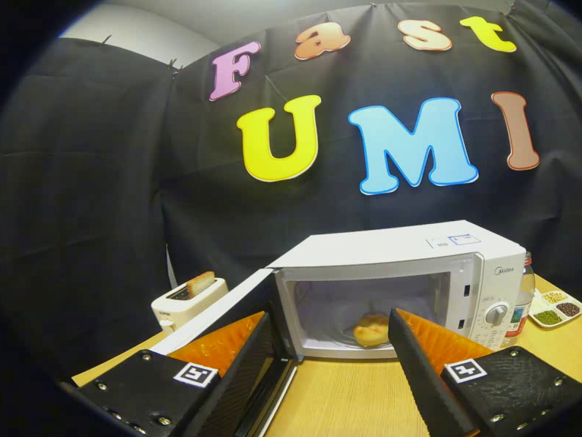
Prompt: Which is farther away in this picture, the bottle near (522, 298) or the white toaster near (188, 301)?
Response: The white toaster is further away.

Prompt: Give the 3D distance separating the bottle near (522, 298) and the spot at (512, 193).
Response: approx 0.424 metres

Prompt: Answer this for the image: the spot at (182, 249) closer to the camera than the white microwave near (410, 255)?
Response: no

